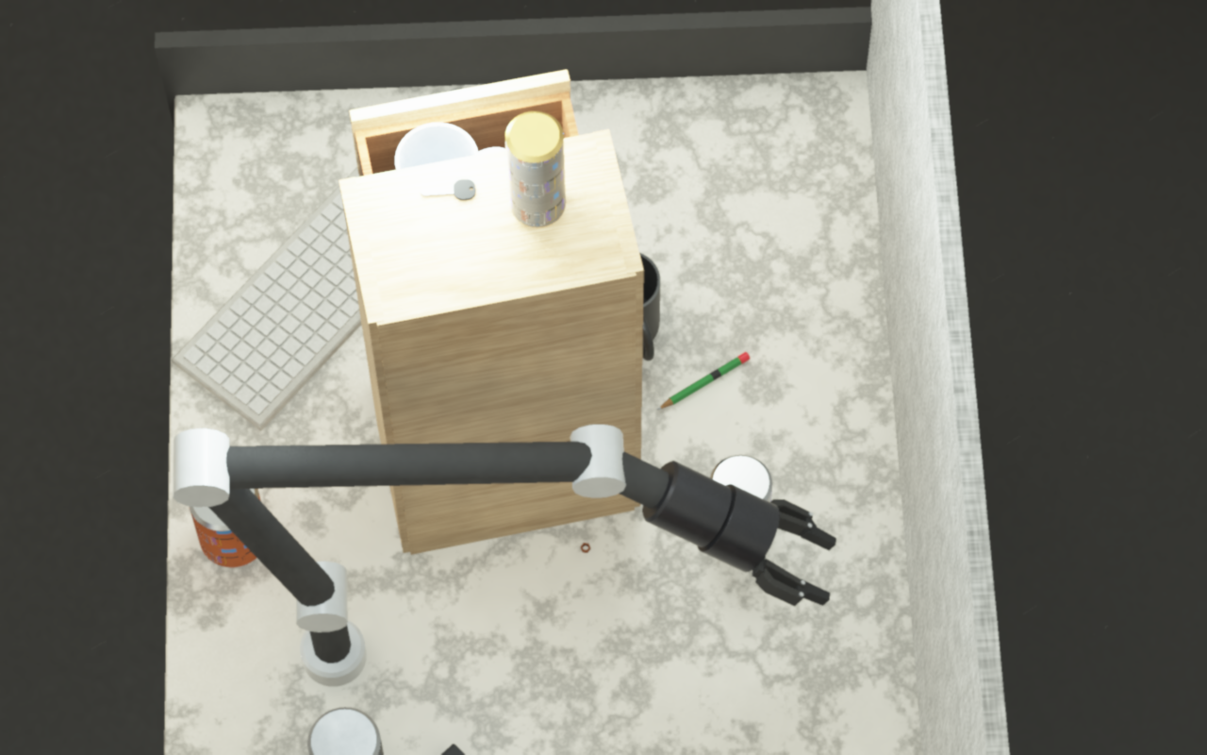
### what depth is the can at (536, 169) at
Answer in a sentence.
I'd say 3.13 m.

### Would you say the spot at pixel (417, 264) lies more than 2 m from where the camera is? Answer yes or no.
yes

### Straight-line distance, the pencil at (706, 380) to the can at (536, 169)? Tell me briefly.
0.69 m or so.

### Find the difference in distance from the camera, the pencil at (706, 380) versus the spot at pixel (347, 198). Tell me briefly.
by 0.52 m

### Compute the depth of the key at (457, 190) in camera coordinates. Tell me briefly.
3.25 m.

